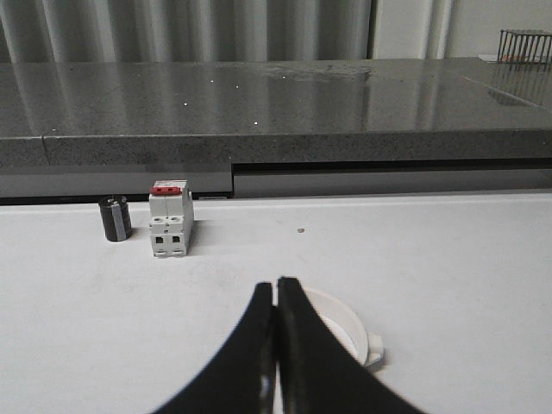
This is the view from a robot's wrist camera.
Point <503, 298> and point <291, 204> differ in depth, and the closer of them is point <503, 298>.
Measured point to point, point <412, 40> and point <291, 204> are 75.9 centimetres apart.
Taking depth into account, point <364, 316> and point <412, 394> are 8.2 centimetres apart.
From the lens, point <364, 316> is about 37.8 centimetres away.
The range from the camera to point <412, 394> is 30.7 centimetres.
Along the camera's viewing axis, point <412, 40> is 111.1 centimetres out.
